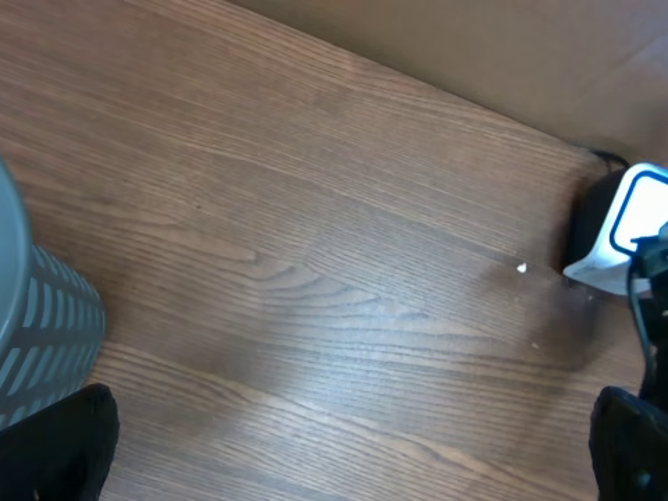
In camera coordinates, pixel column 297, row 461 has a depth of 16.5 inches.
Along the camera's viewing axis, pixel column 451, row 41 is 18.0 inches out.
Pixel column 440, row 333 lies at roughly 18.3 inches from the camera.
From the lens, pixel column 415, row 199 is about 19.3 inches away.
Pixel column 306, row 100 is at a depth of 19.3 inches.
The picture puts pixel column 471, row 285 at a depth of 18.9 inches.
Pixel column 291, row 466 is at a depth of 16.5 inches.
